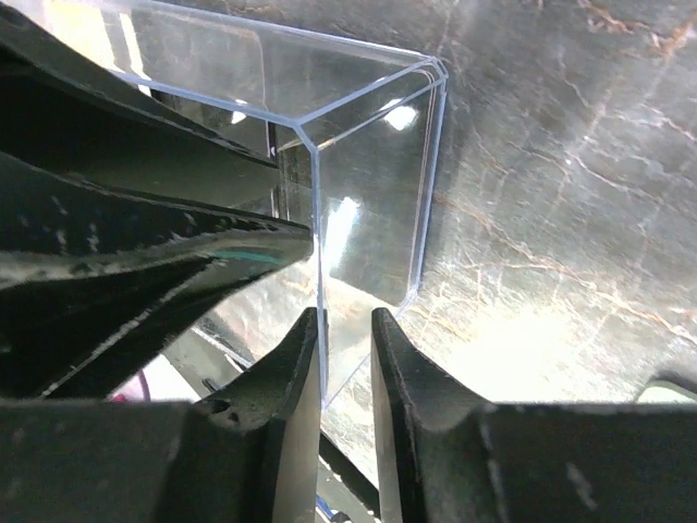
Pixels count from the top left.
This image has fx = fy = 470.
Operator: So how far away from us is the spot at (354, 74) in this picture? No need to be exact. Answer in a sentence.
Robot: It's 14cm away.
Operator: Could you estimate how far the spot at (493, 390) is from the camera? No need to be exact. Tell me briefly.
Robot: Estimated at 18cm.
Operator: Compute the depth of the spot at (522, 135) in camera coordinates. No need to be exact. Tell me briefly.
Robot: Roughly 13cm.
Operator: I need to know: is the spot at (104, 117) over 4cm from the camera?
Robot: yes
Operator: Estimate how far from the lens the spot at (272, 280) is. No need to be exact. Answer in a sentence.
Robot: It's roughly 25cm from the lens.
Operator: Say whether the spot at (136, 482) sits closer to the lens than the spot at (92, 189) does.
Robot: yes
